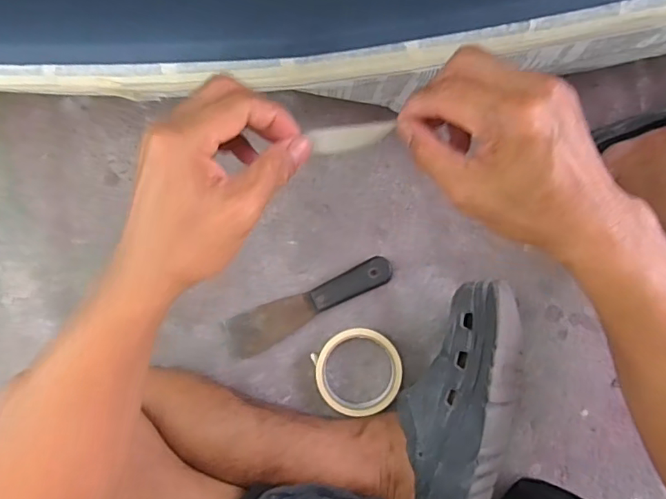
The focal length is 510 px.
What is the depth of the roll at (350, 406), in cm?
56.3
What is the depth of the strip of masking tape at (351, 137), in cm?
31.4
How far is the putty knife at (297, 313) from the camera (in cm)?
57.4
